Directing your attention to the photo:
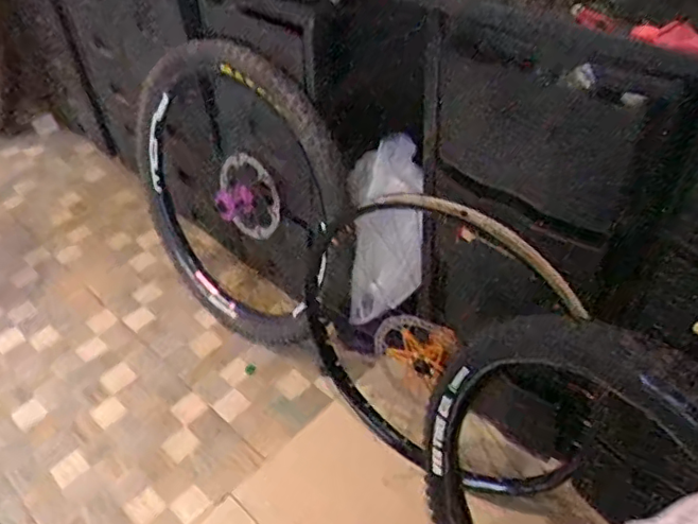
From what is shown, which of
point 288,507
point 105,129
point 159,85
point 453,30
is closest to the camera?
point 453,30

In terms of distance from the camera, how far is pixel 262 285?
5.754 ft

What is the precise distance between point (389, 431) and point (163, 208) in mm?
829

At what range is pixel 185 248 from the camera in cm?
162.0

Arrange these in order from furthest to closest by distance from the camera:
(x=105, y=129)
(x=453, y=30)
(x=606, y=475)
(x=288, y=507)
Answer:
(x=105, y=129) → (x=288, y=507) → (x=606, y=475) → (x=453, y=30)

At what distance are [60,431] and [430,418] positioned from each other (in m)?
0.888

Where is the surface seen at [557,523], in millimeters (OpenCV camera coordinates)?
(391, 490, 1155)

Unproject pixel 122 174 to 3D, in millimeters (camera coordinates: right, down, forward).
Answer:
(-819, -316, 2228)

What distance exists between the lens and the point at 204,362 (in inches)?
59.93

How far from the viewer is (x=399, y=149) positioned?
3.802 feet

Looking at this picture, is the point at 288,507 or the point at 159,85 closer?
the point at 288,507

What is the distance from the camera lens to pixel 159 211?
1646 mm

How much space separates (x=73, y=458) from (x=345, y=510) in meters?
0.604

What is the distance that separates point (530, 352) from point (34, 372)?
1.213 m

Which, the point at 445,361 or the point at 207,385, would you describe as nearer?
the point at 445,361

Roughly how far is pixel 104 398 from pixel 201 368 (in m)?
0.232

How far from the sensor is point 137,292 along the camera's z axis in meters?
1.718

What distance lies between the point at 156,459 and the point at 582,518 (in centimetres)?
87.1

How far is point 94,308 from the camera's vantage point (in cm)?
168.5

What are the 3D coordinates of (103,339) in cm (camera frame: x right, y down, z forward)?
(-63.6, 20.2, 159.7)

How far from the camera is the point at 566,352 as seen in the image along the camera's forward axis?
962mm

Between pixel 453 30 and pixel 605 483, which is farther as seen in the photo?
pixel 605 483

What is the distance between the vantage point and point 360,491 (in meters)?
1.279
